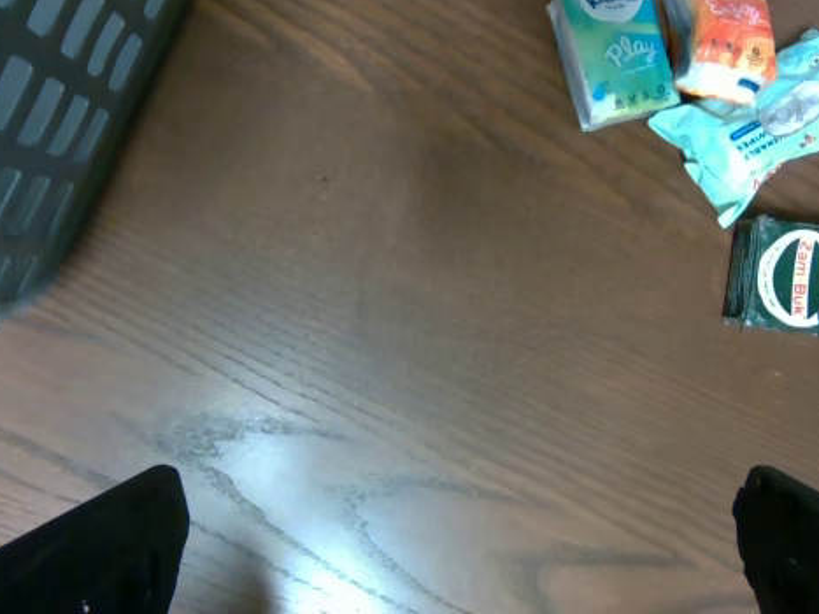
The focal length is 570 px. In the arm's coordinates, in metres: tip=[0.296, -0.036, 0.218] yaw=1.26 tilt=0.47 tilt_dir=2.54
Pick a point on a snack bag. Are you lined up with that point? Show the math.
Snack bag: pixel (719, 20)
Going straight down, the gripper lands at: (395, 354)
Gap right in the picture ~ 0.160 m
Gap up in the picture ~ 0.175 m
Picture right, in the arm's axes = (cos(yaw), sin(yaw)) = (cos(1.26), sin(1.26)) = (0.306, 0.952)
Picture up, in the arm's axes = (-sin(yaw), cos(yaw)) = (-0.952, 0.306)
Move = gap right * picture right + gap up * picture up = 0.160 * (0.306, 0.952) + 0.175 * (-0.952, 0.306) = (-0.118, 0.206) m
Target = tip + move = (0.296, -0.036) + (-0.118, 0.206) = (0.178, 0.170) m
Length of the move = sqrt((-0.118)**2 + 0.206**2) = 0.237 m
Lined up (within 0.02 m)? 0.237 >= 0.02, so no
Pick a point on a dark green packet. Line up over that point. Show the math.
Dark green packet: pixel (790, 260)
Going straight down, the gripper lands at: (395, 354)
Gap right in the picture ~ 0.220 m
Gap up in the picture ~ 0.056 m
Picture right, in the arm's axes = (cos(yaw), sin(yaw)) = (cos(1.26), sin(1.26)) = (0.306, 0.952)
Picture up, in the arm's axes = (-sin(yaw), cos(yaw)) = (-0.952, 0.306)
Move = gap right * picture right + gap up * picture up = 0.220 * (0.306, 0.952) + 0.056 * (-0.952, 0.306) = (0.014, 0.227) m
Target = tip + move = (0.296, -0.036) + (0.014, 0.227) = (0.310, 0.191) m
Length of the move = sqrt(0.014**2 + 0.227**2) = 0.227 m
Lined up already (within 0.02 m)? 0.227 >= 0.02, so no
